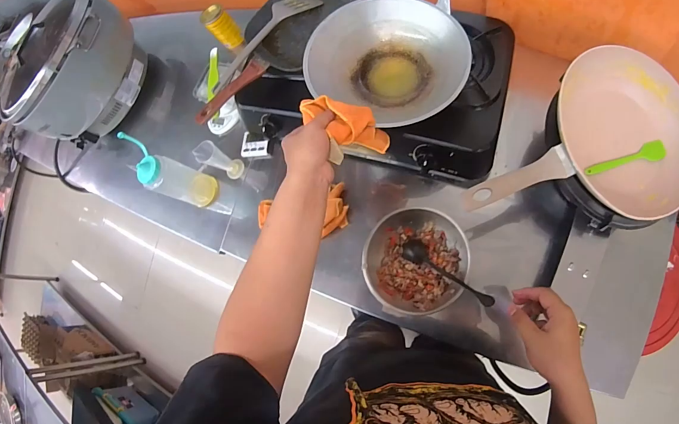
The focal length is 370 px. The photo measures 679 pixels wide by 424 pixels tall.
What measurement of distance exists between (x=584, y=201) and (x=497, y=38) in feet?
1.22

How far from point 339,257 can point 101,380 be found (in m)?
1.80

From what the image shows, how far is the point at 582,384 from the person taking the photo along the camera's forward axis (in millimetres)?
341

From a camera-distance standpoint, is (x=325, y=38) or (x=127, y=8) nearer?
(x=325, y=38)

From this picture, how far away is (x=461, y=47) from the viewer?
561mm

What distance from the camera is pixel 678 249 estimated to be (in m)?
0.92

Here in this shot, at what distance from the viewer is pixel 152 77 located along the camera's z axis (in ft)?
3.60

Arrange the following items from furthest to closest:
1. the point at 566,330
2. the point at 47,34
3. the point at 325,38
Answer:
the point at 47,34, the point at 325,38, the point at 566,330

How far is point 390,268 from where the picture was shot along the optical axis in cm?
70.6

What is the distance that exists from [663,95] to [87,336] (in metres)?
2.75

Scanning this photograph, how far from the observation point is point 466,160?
2.213 feet

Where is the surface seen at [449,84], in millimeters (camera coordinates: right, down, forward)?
(185, -221, 585)

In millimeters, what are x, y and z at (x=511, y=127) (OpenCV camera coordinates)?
(384, -195, 752)

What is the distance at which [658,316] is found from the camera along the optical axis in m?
0.87

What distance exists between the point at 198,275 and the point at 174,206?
985mm

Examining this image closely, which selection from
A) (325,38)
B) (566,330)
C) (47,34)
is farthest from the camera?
(47,34)

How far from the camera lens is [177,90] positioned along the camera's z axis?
1116mm

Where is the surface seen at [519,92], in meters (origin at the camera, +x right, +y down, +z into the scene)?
(0.419, -0.287, 0.762)

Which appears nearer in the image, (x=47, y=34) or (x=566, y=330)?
(x=566, y=330)

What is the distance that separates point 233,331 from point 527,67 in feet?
2.76

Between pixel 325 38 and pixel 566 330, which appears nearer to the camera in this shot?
pixel 566 330

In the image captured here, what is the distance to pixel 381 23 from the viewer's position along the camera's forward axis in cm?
62.2

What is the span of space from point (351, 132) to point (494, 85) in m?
0.33
